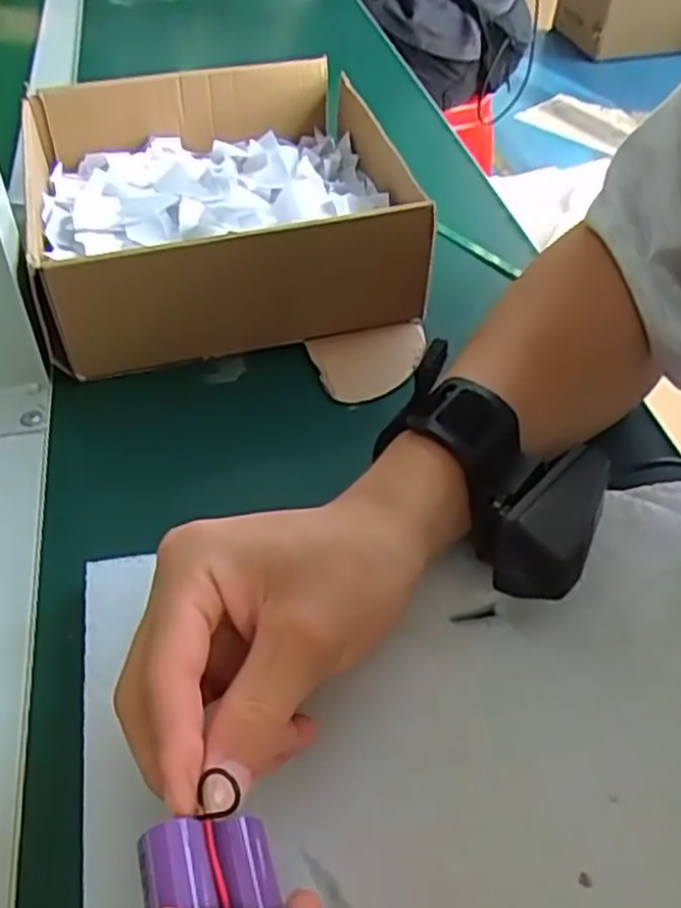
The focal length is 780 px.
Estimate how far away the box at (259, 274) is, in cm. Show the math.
Endpoints: (25, 230), (434, 230)
Real span ≈ 24.4 cm
Span in pixels = 434 - 25 = 409 px
Distance = focal length * real span / span in pixels = 780 * 24.4 / 409 = 46.5 cm
